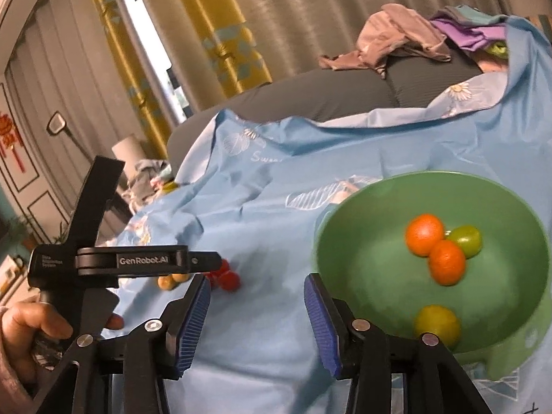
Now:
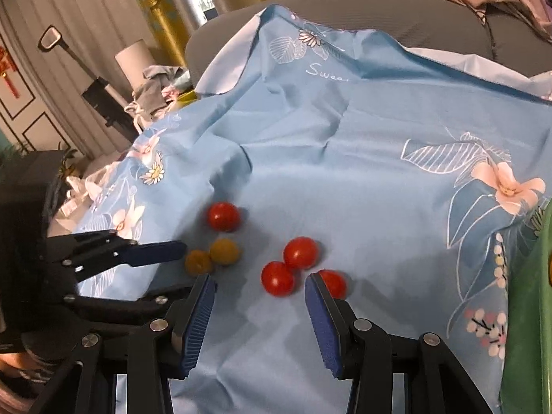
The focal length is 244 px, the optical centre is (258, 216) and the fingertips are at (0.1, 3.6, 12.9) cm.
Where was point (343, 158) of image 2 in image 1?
[252, 215]
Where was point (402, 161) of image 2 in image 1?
[287, 208]
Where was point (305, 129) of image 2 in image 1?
[235, 200]
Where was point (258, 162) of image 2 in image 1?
[206, 226]
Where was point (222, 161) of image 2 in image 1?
[183, 226]
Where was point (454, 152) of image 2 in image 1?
[322, 191]
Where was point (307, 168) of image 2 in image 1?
[233, 225]
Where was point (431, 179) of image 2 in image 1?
[306, 215]
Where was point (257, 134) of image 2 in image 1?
[209, 209]
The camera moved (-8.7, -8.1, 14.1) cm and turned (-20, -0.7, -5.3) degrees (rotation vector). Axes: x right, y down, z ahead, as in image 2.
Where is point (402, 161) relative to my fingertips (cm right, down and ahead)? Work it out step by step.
Same point in image 1: (287, 208)
Lens distortion: too large to triangulate
Depth by eye ≈ 20.6 cm
Right of the camera ≈ 14.2 cm
Down from the camera ≈ -5.4 cm
Offset = (right, down, depth) - fingertips = (14.2, -5.4, 20.6) - (0.1, 3.6, 12.9) = (14.1, -9.0, 7.7) cm
Between the fingers? no
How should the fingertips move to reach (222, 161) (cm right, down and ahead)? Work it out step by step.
Same point in image 1: (183, 226)
Lens distortion: too large to triangulate
Depth by eye ≈ 27.6 cm
Right of the camera ≈ -4.3 cm
Down from the camera ≈ -6.4 cm
Offset = (right, down, depth) - fingertips = (-4.3, -6.4, 27.6) - (0.1, 3.6, 12.9) = (-4.4, -10.0, 14.7) cm
Between the fingers? no
